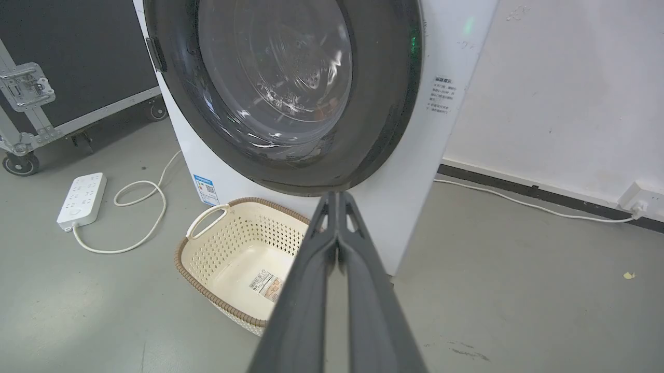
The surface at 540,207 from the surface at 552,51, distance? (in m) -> 0.513
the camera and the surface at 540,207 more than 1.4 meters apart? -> no
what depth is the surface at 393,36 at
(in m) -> 0.300
